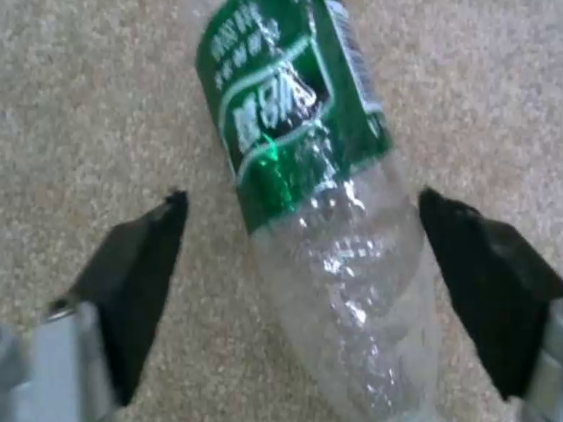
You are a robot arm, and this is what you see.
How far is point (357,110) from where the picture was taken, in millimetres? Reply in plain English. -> The camera is separated from point (357,110) by 119 mm.
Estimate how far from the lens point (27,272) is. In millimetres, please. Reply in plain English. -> The distance between the lens and point (27,272) is 129 mm.
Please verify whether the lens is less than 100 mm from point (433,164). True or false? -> false
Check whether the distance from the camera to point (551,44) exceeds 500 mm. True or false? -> false
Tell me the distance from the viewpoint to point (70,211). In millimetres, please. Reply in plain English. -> The z-distance from the camera to point (70,211) is 137 mm.
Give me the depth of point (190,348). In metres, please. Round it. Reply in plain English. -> Point (190,348) is at a depth of 0.14 m.
